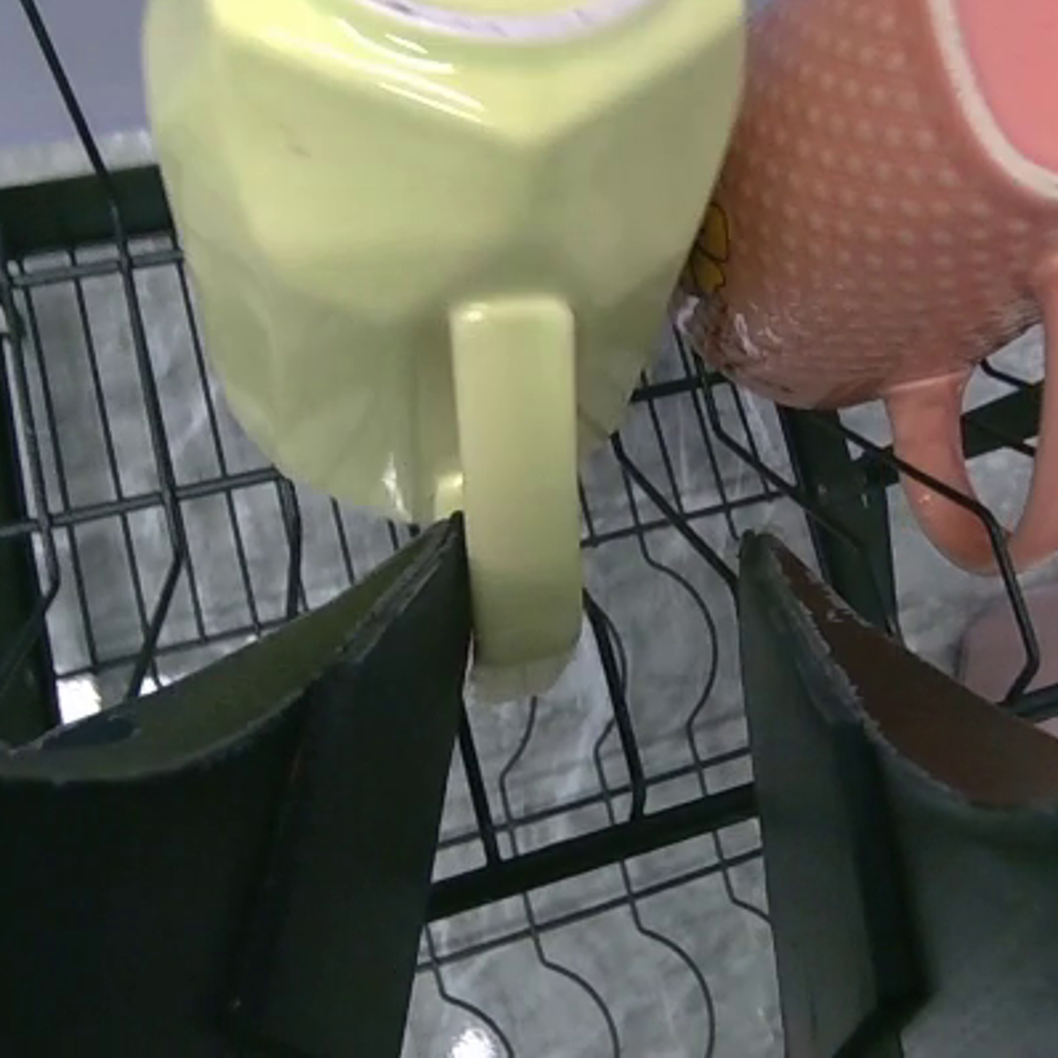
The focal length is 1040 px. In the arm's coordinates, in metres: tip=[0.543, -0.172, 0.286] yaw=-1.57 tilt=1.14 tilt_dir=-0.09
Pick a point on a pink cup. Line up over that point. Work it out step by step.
Pink cup: pixel (1019, 67)
Where the gripper would land: (498, 640)
Gap right in the picture ≈ 0.045 m
Gap up in the picture ≈ 0.058 m
Picture right, in the arm's axes = (cos(yaw), sin(yaw)) = (cos(-1.57), sin(-1.57)) = (0.001, -1.000)
Picture up, in the arm's axes = (-sin(yaw), cos(yaw)) = (1.000, 0.001)
Move = gap right * picture right + gap up * picture up = 0.045 * (0.001, -1.000) + 0.058 * (1.000, 0.001) = (0.058, -0.045) m
New position = tip + move = (0.543, -0.172) + (0.058, -0.045) = (0.601, -0.217) m
Length of the move = sqrt(0.058^2 + (-0.045)^2) = 0.073 m
Lined up before the move (within 0.02 m)? 0.073 >= 0.02, so no
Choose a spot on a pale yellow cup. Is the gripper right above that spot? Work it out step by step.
Pale yellow cup: pixel (447, 22)
Where the gripper would land: (498, 640)
Gap right in the picture ≈ -0.026 m
Gap up in the picture ≈ 0.046 m
Picture right, in the arm's axes = (cos(yaw), sin(yaw)) = (cos(-1.57), sin(-1.57)) = (0.001, -1.000)
Picture up, in the arm's axes = (-sin(yaw), cos(yaw)) = (1.000, 0.001)
Move = gap right * picture right + gap up * picture up = -0.026 * (0.001, -1.000) + 0.046 * (1.000, 0.001) = (0.046, 0.026) m
New position = tip + move = (0.543, -0.172) + (0.046, 0.026) = (0.589, -0.146) m
Length of the move = sqrt(0.046^2 + 0.026^2) = 0.053 m
Lined up (within 0.02 m)? 0.053 >= 0.02, so no
